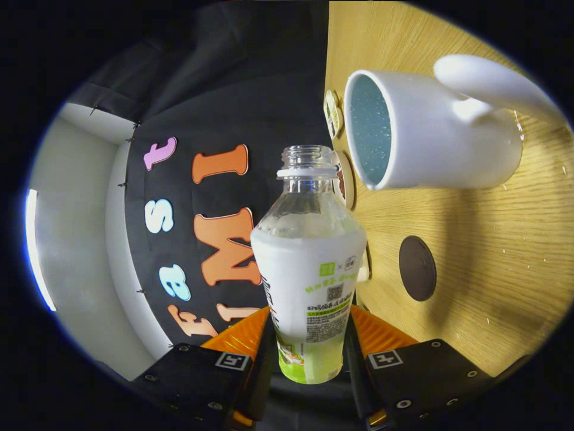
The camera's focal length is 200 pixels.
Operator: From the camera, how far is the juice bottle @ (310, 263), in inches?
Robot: 3.0 inches
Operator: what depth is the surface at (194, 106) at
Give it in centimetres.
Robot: 90.8 centimetres
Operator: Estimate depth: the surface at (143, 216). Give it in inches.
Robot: 37.0 inches
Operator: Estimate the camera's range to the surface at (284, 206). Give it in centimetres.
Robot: 9.1 centimetres
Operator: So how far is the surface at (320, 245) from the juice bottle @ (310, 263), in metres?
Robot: 0.009 metres
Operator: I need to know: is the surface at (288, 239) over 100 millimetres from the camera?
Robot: nope
